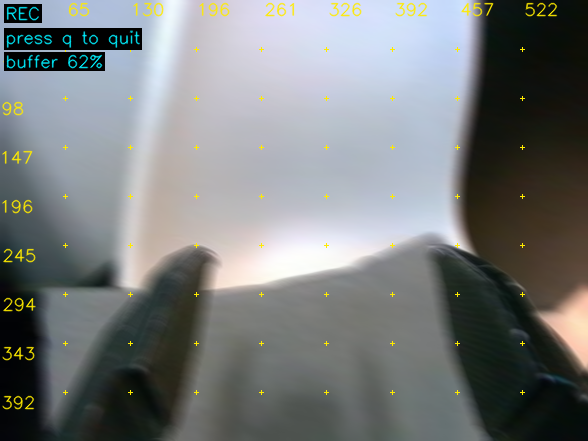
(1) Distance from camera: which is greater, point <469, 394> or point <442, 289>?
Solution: point <442, 289>
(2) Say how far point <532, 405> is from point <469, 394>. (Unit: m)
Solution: 0.022
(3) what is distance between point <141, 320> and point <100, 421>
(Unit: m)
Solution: 0.019
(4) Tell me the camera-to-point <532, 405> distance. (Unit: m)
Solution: 0.068
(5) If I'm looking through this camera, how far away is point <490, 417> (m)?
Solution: 0.078
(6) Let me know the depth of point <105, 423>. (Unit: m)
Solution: 0.063
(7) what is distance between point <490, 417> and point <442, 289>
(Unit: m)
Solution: 0.038
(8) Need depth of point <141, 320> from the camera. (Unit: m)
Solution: 0.075
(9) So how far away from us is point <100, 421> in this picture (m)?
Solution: 0.062
